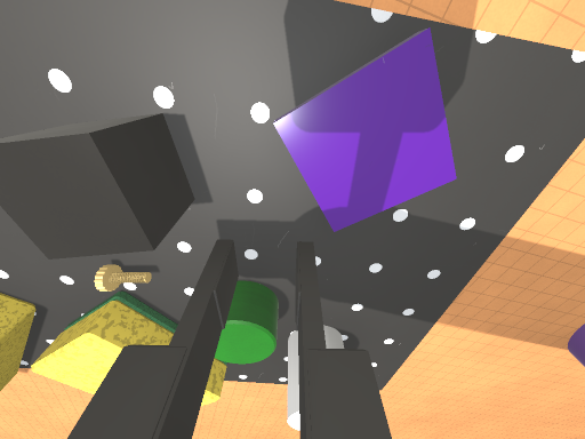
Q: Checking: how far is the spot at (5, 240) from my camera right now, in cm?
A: Roughly 11.9 centimeters
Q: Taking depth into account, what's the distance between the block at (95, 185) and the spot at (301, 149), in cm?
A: Roughly 6.5 centimeters
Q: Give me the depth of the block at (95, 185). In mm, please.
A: Roughly 62 millimeters
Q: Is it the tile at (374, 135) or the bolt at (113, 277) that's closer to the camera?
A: The tile
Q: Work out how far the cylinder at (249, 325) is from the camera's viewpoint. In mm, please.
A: Roughly 112 millimeters
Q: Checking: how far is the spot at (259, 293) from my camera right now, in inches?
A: Roughly 5.1 inches
